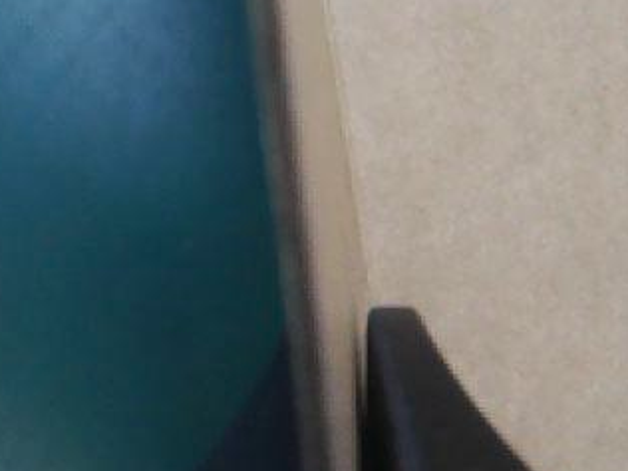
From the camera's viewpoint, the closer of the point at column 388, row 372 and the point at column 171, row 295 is the point at column 388, row 372.
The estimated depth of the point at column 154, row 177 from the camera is 228 millimetres.
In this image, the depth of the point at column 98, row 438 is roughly 234 millimetres.
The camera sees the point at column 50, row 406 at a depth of 232 millimetres.
